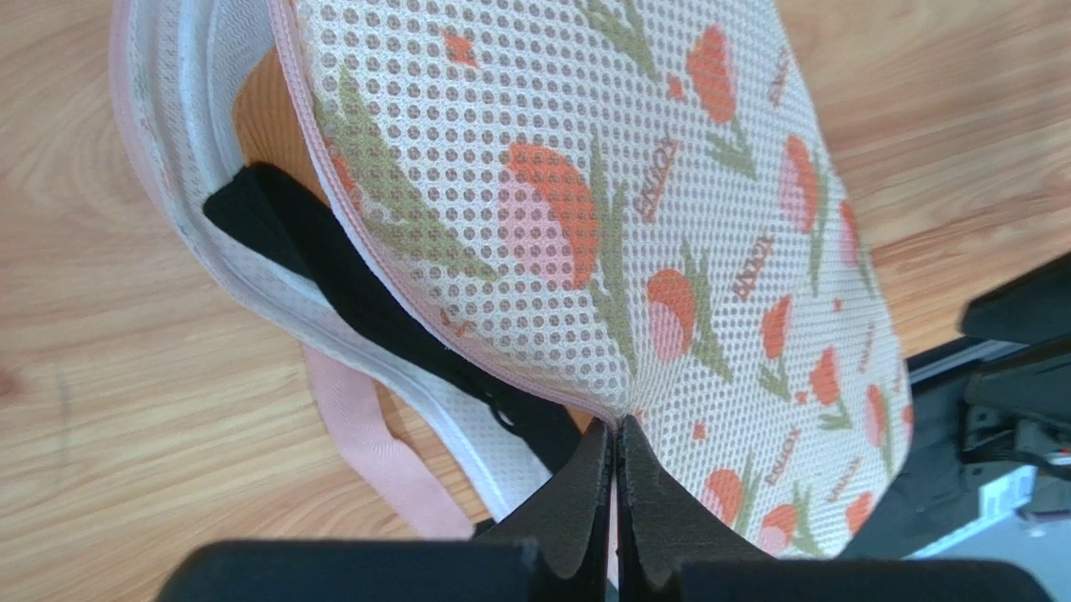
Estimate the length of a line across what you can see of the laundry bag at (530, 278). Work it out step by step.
Physical span: about 24.8 cm
Edges: (215, 278), (876, 278)
Span in the image = 876 - 215 = 661 px
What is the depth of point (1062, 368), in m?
0.176
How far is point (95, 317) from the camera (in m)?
0.193
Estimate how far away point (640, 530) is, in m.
0.081
